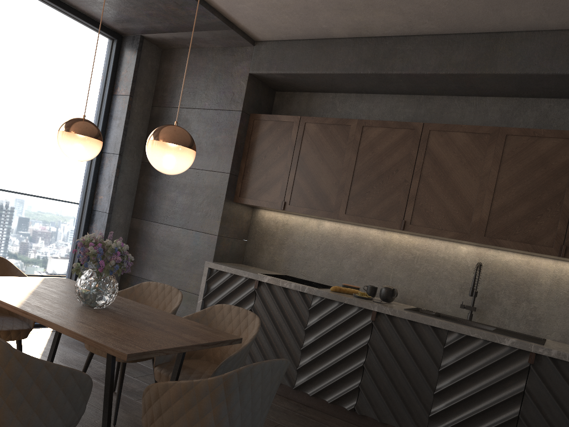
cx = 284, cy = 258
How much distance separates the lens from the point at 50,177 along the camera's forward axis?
15.4 ft

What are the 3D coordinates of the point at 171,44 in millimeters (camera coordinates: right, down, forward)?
(-1151, -2174, 4993)

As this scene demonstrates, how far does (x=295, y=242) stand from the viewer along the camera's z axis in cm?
480

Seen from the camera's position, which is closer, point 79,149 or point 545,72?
point 79,149

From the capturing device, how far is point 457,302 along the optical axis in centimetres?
401

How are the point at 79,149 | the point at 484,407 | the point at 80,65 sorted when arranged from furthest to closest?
the point at 80,65 > the point at 484,407 > the point at 79,149

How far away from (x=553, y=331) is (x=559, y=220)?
0.86 metres

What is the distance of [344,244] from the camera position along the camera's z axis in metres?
4.54

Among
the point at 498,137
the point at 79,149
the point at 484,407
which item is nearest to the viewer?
the point at 79,149

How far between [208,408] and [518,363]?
231 centimetres

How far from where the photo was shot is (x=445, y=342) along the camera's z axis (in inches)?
137

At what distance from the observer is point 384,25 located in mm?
3763

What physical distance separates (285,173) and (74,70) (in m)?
2.26

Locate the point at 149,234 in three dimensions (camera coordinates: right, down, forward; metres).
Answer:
(-1.41, -0.25, 5.12)

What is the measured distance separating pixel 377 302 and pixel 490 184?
3.97 feet

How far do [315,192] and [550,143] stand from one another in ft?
6.04

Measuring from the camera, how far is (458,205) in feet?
12.2

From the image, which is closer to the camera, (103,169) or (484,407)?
(484,407)

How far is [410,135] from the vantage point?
3.93m

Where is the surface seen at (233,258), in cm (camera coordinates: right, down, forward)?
(-52, 0, 494)

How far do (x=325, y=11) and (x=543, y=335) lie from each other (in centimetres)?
295

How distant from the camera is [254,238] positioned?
5.05 metres

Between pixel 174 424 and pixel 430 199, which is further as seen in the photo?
pixel 430 199
